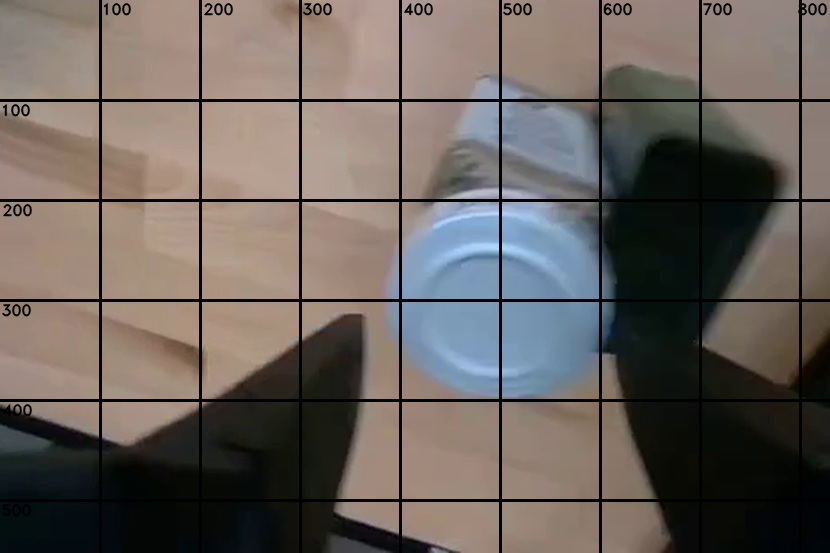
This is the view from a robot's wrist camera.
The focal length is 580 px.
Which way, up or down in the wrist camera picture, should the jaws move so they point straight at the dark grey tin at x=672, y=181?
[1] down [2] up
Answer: 2
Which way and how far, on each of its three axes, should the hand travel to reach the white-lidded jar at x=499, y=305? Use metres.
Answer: right: 0.002 m, then up: 0.002 m, then forward: 0.008 m
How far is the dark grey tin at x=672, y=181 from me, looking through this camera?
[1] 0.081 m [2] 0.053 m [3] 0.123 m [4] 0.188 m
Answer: 3
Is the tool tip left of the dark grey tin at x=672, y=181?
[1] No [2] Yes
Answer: 2
